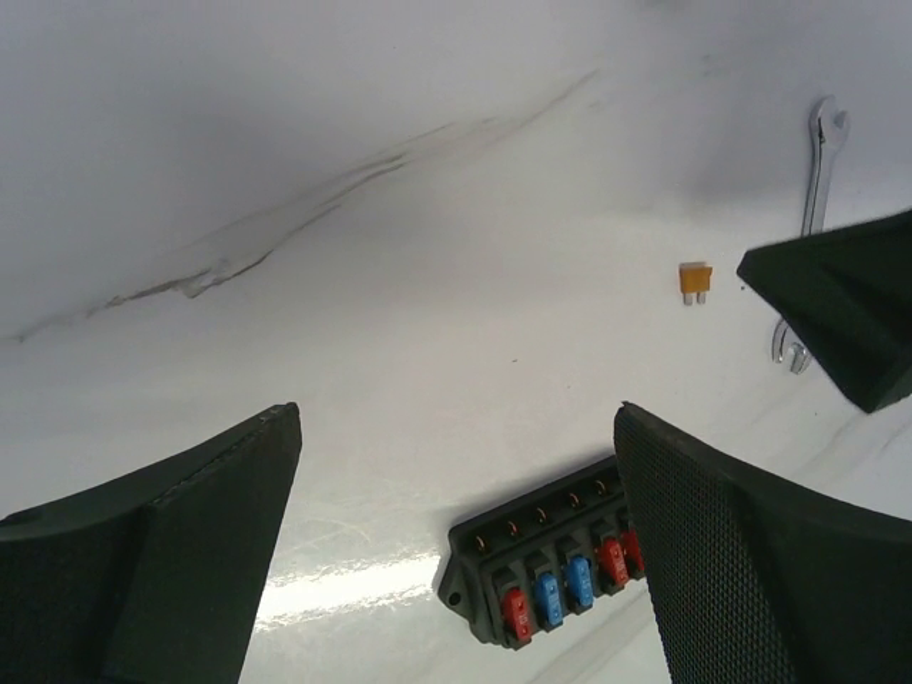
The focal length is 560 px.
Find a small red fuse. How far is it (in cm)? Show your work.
Location: (515, 602)
Endpoints: (512, 589), (519, 640)
Size in the image = √((519 - 512)² + (640 - 589)²) = 51 px
Physical size ≈ 1.9 cm
Depth = focal length · physical size / size in the image = 560 · 1.9 / 51 = 20.9 cm
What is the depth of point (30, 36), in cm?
16.4
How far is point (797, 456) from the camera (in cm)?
33.1
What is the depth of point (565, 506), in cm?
24.3
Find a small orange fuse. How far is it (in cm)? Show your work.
Location: (694, 274)
Endpoints: (696, 262), (696, 299)
Size in the image = 299 - 262 = 37 px
Physical size ≈ 1.9 cm
Depth = focal length · physical size / size in the image = 560 · 1.9 / 37 = 28.8 cm
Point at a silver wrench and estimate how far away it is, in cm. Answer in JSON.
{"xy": [828, 121], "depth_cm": 31.9}
